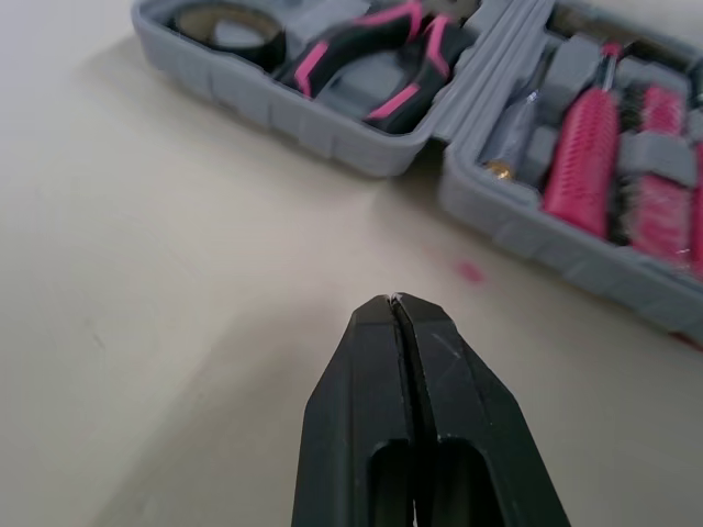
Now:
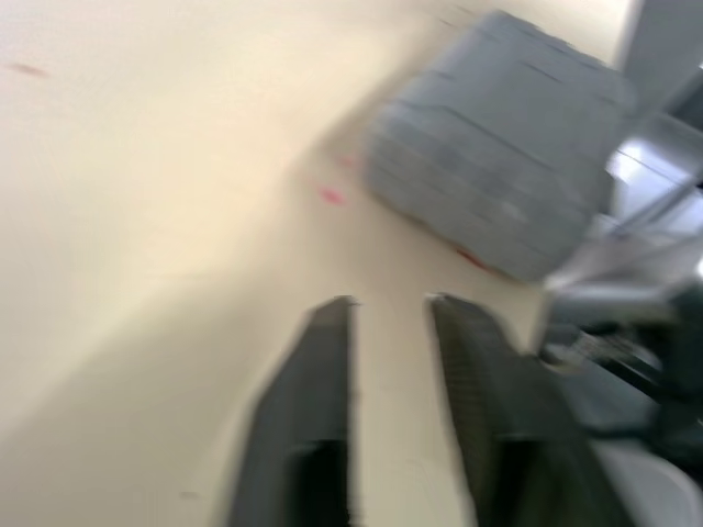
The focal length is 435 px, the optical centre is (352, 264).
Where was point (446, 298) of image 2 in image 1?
on the gripper
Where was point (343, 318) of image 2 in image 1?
on the gripper
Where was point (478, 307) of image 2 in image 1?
on the gripper
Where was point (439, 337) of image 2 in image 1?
on the gripper
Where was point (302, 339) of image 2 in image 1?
on the gripper
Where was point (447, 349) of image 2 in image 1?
on the gripper
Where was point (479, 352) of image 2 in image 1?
on the gripper
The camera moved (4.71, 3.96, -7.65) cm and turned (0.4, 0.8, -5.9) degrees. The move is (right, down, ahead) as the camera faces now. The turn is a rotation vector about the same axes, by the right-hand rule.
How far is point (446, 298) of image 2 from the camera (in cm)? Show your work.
Same point in image 1: it moves with the camera, so can't triangulate
Depth ≈ 9.2 cm
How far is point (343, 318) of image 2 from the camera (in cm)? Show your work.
Same point in image 1: it moves with the camera, so can't triangulate
Depth ≈ 8.3 cm
